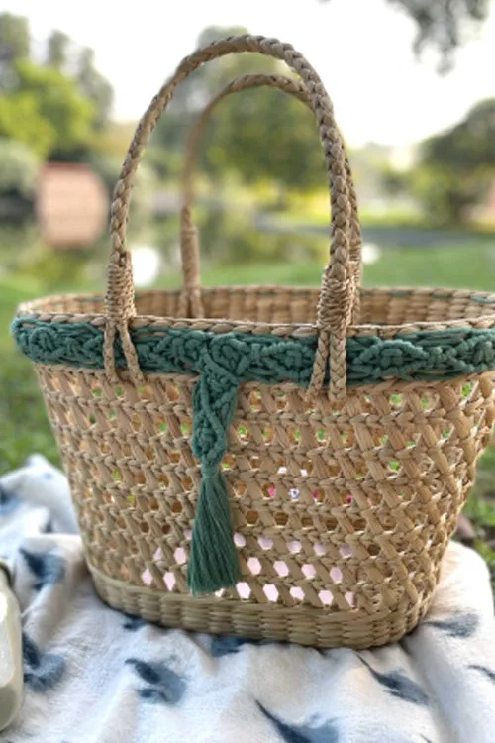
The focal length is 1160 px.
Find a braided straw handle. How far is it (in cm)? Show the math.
Location: (339, 233)
Endpoints: (223, 40), (312, 390)
Span in the image = √((312 − 223)² + (390 − 40)²) = 361 px
Actual span ≈ 26.8 cm
Distance from the camera = focal length × actual span / span in the image = 1160 × 26.8 / 361 = 86.1 cm
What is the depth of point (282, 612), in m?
0.958
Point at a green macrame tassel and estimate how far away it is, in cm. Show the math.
Location: (213, 539)
Endpoints: (211, 592), (215, 470)
Span in the image = √((215 − 211)² + (592 − 470)²) = 122 px
Actual span ≈ 9.7 cm
Distance from the camera = focal length × actual span / span in the image = 1160 × 9.7 / 122 = 92.2 cm
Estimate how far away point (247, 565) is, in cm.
95.2
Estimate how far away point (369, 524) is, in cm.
91.4
